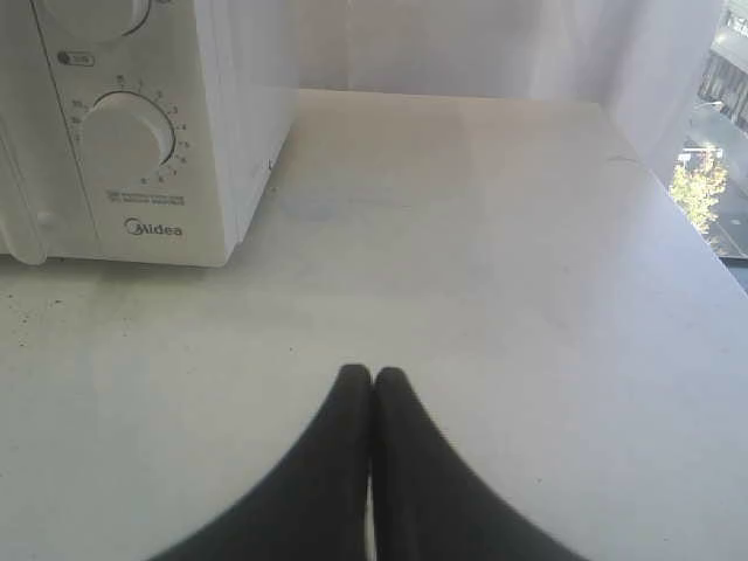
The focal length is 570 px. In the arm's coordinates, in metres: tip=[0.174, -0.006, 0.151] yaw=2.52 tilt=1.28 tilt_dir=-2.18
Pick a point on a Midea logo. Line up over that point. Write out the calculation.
Midea logo: pixel (136, 228)
Where the gripper would land: below the image
Error right in the image ≈ -0.147 m
Error up in the image ≈ 0.222 m
Image right, in the arm's axes = (cos(yaw), sin(yaw)) = (cos(2.52), sin(2.52)) = (-0.813, 0.582)
Image up, in the arm's axes = (-sin(yaw), cos(yaw)) = (-0.582, -0.813)
Move = error right * image right + error up * image up = -0.147 * (-0.813, 0.582) + 0.222 * (-0.582, -0.813) = (-0.010, -0.266) m
New position = tip + move = (0.174, -0.006) + (-0.010, -0.266) = (0.164, -0.272) m
Length of the move = sqrt((-0.010)^2 + (-0.266)^2) = 0.266 m
Lined up before moving (within 0.02 m)? 0.266 >= 0.02, so no
